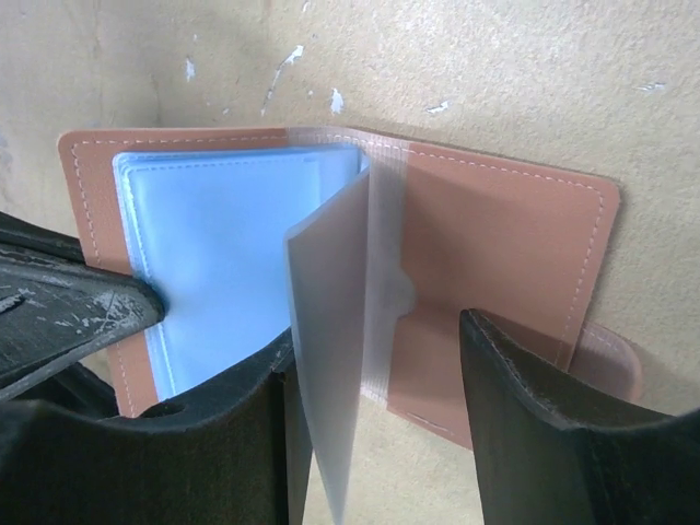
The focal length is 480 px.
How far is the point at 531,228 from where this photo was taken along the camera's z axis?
0.131 meters

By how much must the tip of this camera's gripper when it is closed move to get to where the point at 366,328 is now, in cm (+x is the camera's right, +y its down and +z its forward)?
(-0.7, 0.7, 3.2)

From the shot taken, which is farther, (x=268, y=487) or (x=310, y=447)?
(x=310, y=447)

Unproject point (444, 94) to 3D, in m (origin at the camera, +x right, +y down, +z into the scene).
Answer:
(0.027, -0.048, 0.134)

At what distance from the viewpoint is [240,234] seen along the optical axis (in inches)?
5.50

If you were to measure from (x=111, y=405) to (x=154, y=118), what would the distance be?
0.723 ft

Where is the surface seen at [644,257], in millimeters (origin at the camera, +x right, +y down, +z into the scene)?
(76, -1, 116)

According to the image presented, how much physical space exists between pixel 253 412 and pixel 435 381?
10.6 centimetres

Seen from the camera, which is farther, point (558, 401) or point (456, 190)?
point (456, 190)

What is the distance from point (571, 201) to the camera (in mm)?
122

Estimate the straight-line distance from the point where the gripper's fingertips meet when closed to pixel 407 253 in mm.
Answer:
24

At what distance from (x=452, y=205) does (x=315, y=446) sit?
0.259ft

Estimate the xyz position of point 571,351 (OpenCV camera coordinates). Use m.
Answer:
(0.066, 0.027, 0.135)

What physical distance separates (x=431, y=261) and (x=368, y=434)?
0.090 meters

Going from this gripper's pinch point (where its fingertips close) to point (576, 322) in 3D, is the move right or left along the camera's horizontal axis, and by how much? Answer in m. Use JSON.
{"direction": "right", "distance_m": 0.053}

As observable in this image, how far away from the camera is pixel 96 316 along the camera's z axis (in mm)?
143

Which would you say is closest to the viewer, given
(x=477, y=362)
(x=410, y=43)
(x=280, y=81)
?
(x=477, y=362)

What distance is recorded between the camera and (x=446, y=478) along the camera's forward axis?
0.603 feet

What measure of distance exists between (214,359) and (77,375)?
256 mm

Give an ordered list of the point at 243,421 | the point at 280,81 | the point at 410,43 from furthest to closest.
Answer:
the point at 280,81, the point at 410,43, the point at 243,421

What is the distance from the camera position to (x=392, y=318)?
0.566 ft

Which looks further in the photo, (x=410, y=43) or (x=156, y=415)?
(x=410, y=43)

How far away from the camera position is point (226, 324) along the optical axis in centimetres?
15.2

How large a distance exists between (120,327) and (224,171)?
0.186 ft

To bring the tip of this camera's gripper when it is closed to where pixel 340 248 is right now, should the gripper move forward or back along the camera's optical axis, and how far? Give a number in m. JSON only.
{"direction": "back", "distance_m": 0.018}

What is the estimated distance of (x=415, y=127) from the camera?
14.3 centimetres

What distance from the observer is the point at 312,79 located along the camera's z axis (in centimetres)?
15.9
